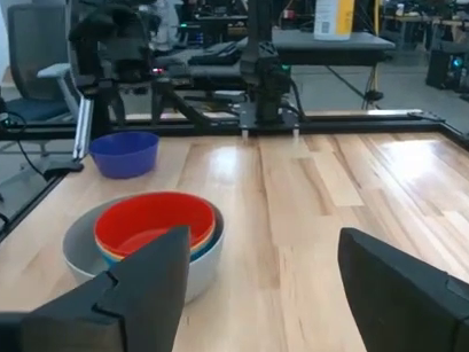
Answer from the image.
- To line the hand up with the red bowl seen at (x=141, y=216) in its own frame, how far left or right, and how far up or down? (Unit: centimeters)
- 11.7 centimeters to the left, 13.2 centimeters down
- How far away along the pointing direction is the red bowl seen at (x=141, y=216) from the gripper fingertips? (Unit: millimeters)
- about 280 millimeters
